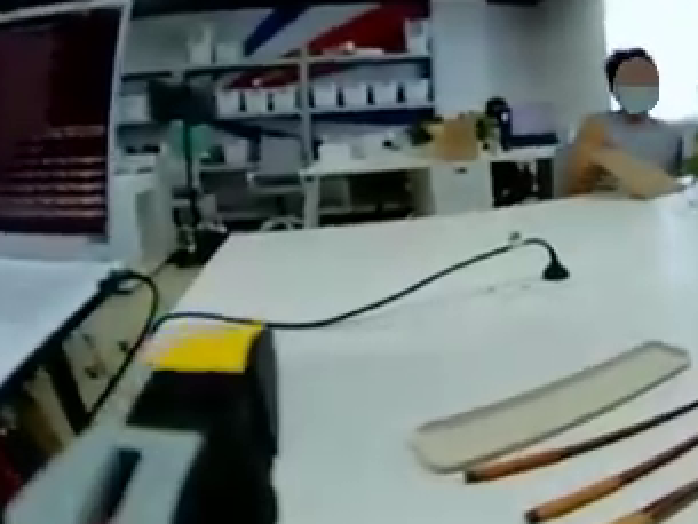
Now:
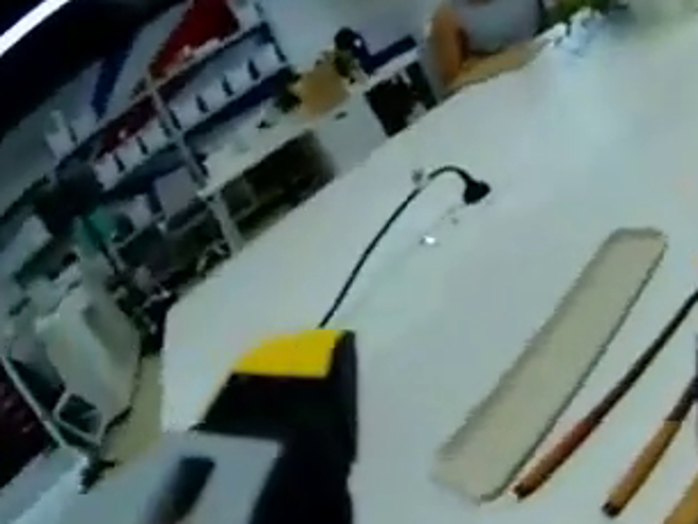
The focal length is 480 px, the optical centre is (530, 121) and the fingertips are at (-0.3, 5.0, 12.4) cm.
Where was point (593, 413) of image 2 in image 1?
[564, 450]
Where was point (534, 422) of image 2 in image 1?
[513, 437]
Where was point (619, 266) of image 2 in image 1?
[641, 365]
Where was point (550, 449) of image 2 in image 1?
[514, 459]
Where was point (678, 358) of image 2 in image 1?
[649, 440]
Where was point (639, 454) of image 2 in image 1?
[580, 490]
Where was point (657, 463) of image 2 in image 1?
[591, 502]
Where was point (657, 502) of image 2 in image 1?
out of view
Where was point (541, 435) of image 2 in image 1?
[512, 447]
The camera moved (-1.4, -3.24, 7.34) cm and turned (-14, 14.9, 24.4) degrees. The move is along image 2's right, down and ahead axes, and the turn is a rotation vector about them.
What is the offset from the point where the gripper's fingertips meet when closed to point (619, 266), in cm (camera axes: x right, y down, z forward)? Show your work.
Same point in image 1: (641, 365)
Lens distortion: too large to triangulate
Depth by eye ≈ 35.5 cm
Right of the camera ≈ 6.8 cm
Down from the camera ≈ 11.2 cm
From the fingertips = (right, down, depth) - fingertips = (6.8, 11.2, 35.5) - (-0.3, 5.0, 12.4) = (7.1, 6.2, 23.1) cm
Between the fingers? no
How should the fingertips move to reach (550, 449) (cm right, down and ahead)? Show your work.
Same point in image 1: (514, 459)
Lens distortion: significant, but it mostly cancels in the depth
Without the rotation = (514, 459) rotated by (14, -14.9, -24.4) degrees = (503, 315)
Disparity in y = 315 - 449 = -134 px
Pixels from centre = 315 - 121 = 194 px
Depth = (focal length × move down - pixels from centre × move ahead) / disparity = (480 × (-3.24) - 194 × 7.34) / (-134) = (-1555.2 - 1423.96) / (-134) = -2979.16 / (-134) = 22.2 cm
Right of the camera ≈ 1.1 cm
Down from the camera ≈ 18.3 cm
From the fingertips = (right, down, depth) - fingertips = (1.1, 18.3, 22.2) - (-0.3, 5.0, 12.4) = (1.4, 13.3, 9.8) cm
Between the fingers? no
